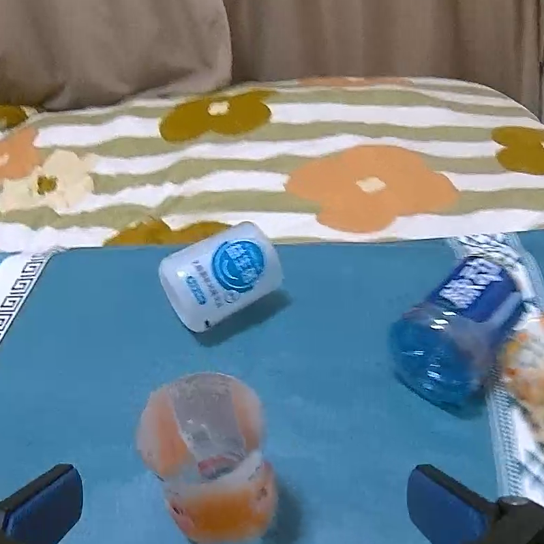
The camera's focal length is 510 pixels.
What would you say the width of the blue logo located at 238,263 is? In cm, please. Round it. It measures about 4 cm.
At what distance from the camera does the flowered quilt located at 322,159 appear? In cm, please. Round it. I'd estimate 91 cm.
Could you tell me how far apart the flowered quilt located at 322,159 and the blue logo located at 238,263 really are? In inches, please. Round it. Somewhere around 25 in.
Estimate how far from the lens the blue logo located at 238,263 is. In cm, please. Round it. 35 cm, roughly.
